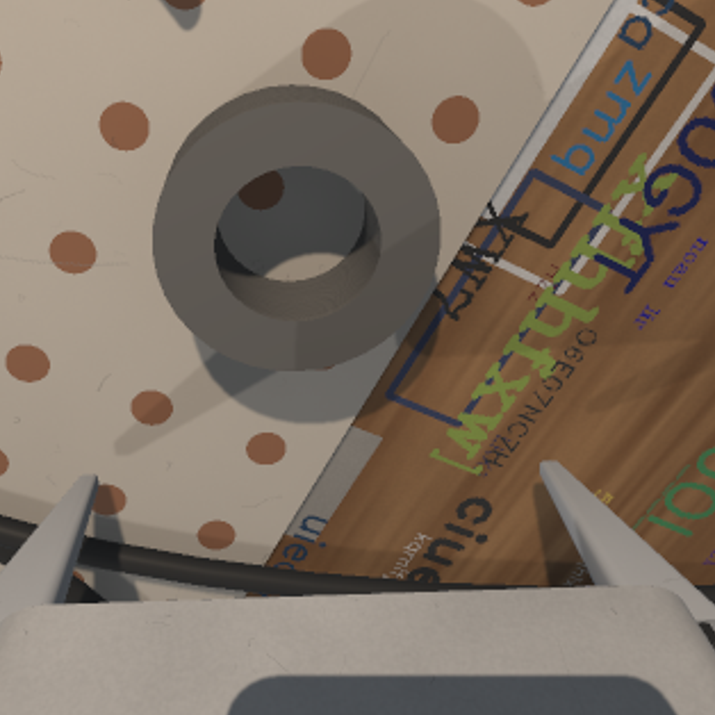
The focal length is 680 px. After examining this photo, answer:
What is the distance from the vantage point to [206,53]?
0.407 ft

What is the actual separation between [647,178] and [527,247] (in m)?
0.030

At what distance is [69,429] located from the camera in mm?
164

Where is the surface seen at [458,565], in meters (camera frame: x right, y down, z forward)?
(0.027, 0.057, 0.209)

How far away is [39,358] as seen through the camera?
153 mm

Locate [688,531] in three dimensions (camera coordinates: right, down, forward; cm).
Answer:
(9.2, 4.7, 21.4)

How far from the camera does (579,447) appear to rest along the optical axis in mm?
192

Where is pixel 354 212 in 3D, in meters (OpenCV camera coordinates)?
(-0.001, -0.032, 0.146)

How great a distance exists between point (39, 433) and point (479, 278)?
0.111m

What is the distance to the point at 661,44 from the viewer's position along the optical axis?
0.139 meters

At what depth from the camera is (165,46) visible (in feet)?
0.400

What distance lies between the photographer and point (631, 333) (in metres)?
0.176

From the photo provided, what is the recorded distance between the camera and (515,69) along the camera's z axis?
13.6cm

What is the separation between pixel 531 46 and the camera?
0.439 feet
